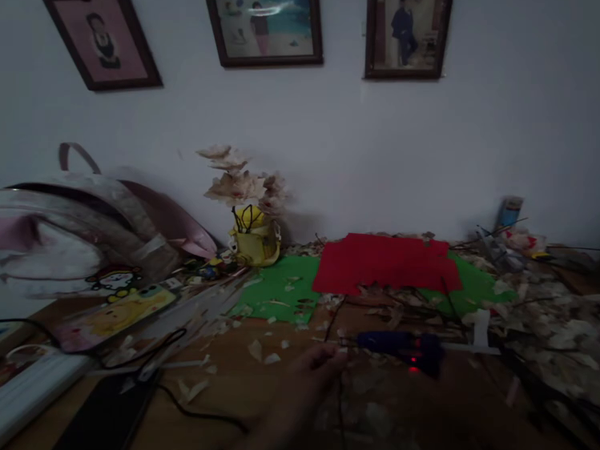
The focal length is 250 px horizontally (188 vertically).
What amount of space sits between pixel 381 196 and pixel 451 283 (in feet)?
0.975

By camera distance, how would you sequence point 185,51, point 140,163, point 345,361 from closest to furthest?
1. point 345,361
2. point 185,51
3. point 140,163

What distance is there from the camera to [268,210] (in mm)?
501

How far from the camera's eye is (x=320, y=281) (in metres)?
0.539

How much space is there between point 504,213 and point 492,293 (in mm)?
281

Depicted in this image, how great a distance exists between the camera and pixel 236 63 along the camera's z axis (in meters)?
0.480

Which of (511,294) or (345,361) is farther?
(511,294)

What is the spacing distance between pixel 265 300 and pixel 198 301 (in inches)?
5.04

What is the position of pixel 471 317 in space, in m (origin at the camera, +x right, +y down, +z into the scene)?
(0.282, 0.201, 0.397)

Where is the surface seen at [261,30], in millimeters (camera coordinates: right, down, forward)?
(-73, -488, 438)

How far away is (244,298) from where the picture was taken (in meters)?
0.536

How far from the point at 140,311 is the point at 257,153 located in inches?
18.56

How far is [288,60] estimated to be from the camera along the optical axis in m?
0.458

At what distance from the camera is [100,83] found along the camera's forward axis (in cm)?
54.7

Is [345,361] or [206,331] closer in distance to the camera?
[345,361]

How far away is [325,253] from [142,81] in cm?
62.1

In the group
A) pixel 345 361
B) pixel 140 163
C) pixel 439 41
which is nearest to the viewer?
pixel 345 361

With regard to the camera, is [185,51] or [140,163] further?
[140,163]

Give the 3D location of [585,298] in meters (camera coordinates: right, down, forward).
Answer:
(0.518, 0.181, 0.402)

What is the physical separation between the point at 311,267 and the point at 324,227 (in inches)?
5.98

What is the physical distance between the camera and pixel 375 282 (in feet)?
1.690

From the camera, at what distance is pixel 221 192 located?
37.6 cm

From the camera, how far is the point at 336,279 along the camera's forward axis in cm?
53.4
